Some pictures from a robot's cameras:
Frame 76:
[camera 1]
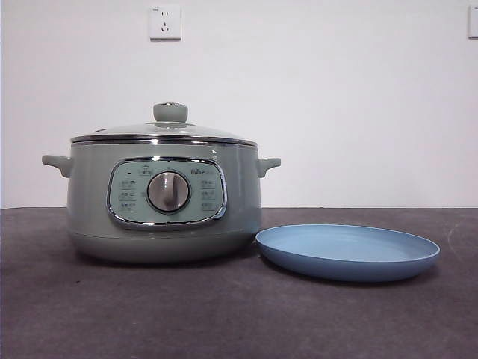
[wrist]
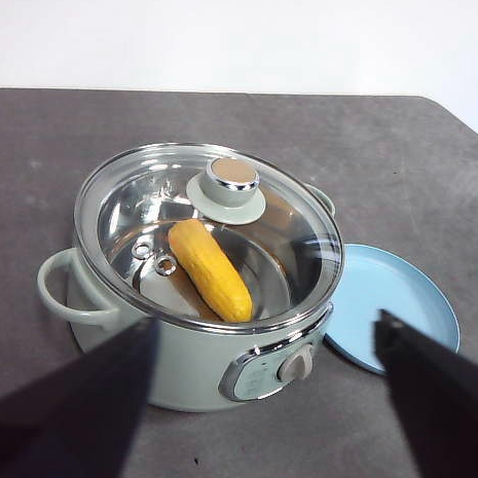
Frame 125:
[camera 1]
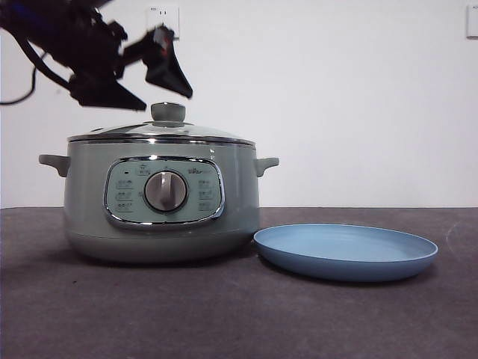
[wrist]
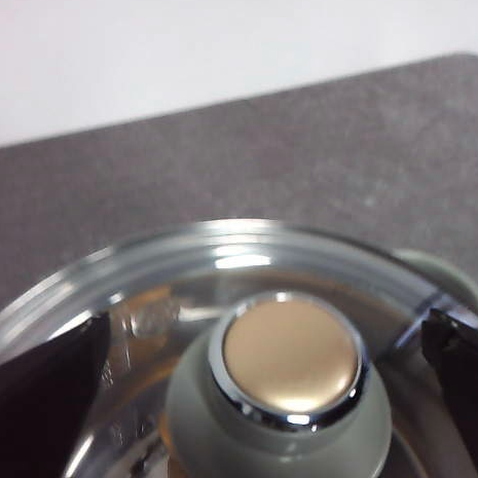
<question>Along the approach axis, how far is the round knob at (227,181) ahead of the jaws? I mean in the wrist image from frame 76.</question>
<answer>Approx. 26 cm</answer>
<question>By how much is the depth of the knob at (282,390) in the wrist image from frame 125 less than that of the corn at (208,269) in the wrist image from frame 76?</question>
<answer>33 cm</answer>
